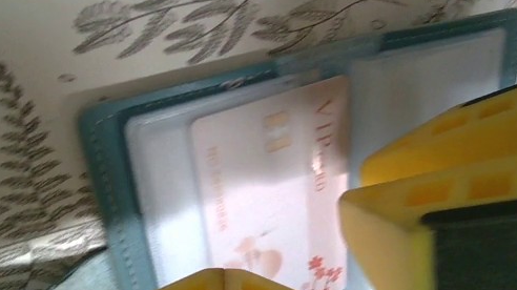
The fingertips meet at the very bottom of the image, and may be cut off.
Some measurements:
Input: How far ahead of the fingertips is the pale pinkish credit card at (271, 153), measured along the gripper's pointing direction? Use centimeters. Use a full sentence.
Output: To be level with the pale pinkish credit card at (271, 153), the gripper must still advance 3.9 cm.
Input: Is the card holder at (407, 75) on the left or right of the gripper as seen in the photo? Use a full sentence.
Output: In this image, the card holder at (407, 75) sits on the gripper's right.
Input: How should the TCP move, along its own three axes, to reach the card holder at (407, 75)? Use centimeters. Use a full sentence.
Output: The fingertips will meet the card holder at (407, 75) after a gripper-frame move of 5.5 cm right, 3.6 cm up and 4.9 cm forward.
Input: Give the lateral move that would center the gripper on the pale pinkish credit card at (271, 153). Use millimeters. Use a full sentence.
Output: The left-right offset of the pale pinkish credit card at (271, 153) with respect to the end effector is 15 mm right.
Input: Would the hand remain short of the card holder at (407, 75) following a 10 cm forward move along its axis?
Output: no
